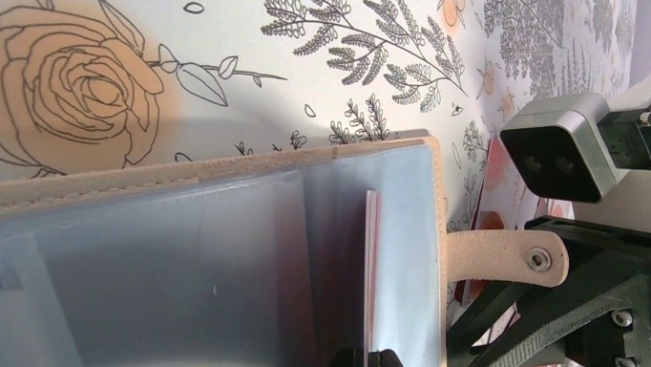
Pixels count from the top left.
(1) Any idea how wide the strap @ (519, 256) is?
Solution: 0.8 inches
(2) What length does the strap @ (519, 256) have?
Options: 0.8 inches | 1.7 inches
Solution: 1.7 inches
